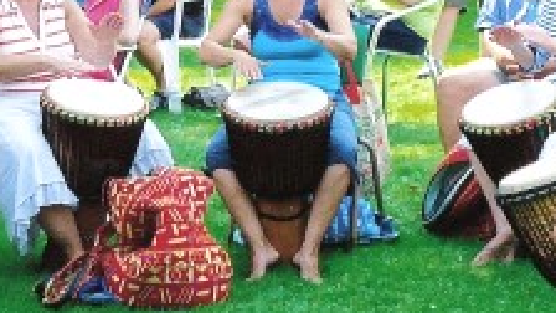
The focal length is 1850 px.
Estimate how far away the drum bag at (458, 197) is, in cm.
739.1
